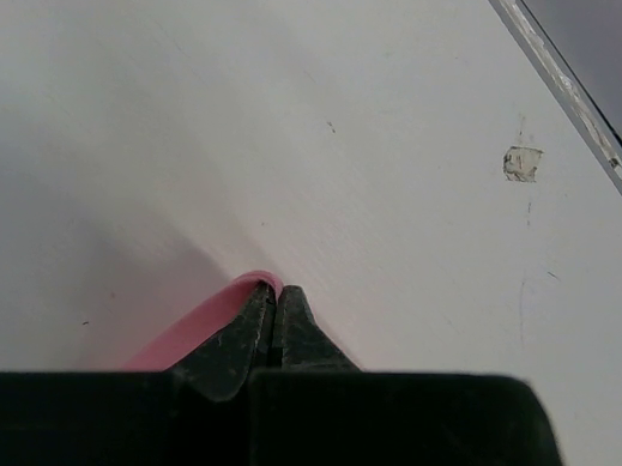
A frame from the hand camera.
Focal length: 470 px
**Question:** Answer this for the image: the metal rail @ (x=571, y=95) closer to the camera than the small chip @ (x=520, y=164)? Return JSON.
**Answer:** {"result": false}

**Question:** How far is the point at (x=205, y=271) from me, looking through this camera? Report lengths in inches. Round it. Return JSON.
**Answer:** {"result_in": 8}

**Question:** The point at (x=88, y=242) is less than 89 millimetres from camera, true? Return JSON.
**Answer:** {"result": false}

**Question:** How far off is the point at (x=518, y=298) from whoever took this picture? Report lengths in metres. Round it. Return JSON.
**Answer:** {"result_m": 0.27}

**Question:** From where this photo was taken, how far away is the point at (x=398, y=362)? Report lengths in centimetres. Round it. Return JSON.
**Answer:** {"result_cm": 24}

